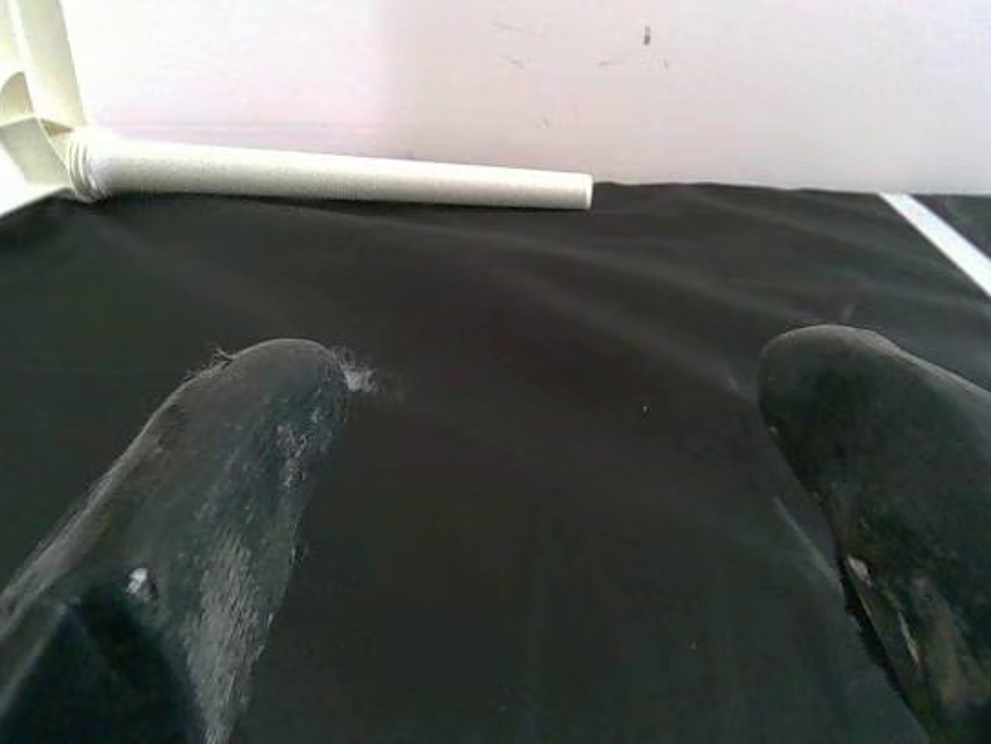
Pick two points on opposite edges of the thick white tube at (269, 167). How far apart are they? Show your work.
True size ~ 37.6 cm
Opposite edges: (68, 164), (584, 174)
Size in pixels = sqrt((584 - 68)**2 + (174 - 164)**2) = 516 px
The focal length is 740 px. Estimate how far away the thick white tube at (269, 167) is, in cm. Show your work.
Depth = focal length * true size / size in pixels = 740 * 37.6 / 516 = 53.9 cm
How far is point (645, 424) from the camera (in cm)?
30.8
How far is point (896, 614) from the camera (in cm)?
7.0
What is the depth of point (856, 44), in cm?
56.1
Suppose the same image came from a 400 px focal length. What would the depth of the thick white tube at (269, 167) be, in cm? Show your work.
Depth = focal length * true size / size in pixels = 400 * 37.6 / 516 = 29.1 cm
